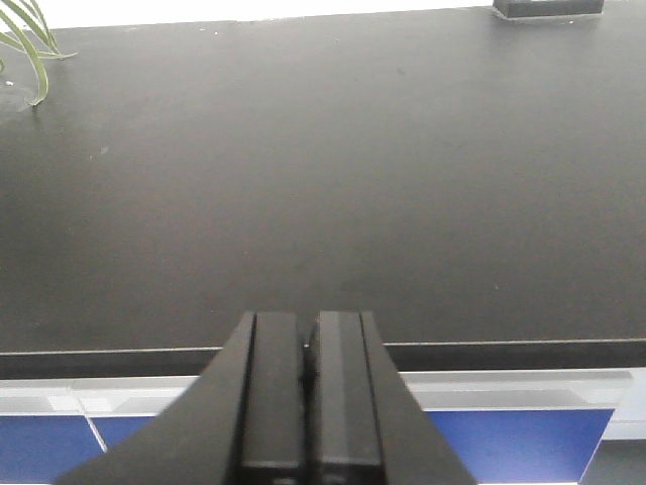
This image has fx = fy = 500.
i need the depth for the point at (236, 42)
approximately 762 millimeters
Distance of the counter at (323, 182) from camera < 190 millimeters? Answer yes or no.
no
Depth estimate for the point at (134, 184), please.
approximately 430 millimeters
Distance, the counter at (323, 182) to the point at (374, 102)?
approximately 169 millimeters
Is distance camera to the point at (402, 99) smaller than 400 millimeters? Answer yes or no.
no
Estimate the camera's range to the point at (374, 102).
approximately 538 millimeters
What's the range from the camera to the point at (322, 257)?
approximately 334 millimeters
